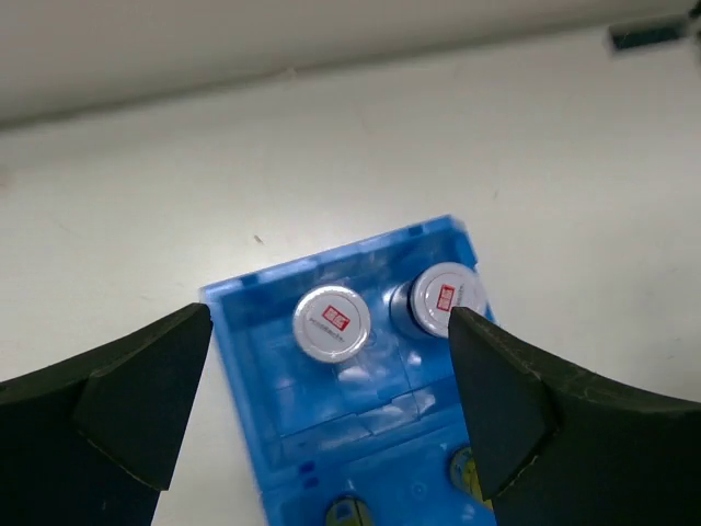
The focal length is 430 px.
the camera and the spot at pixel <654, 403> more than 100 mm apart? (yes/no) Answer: No
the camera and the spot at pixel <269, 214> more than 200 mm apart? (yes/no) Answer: Yes
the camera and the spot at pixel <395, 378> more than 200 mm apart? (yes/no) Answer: Yes
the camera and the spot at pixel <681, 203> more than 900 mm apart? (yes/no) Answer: No
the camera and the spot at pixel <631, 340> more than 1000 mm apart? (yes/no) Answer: No
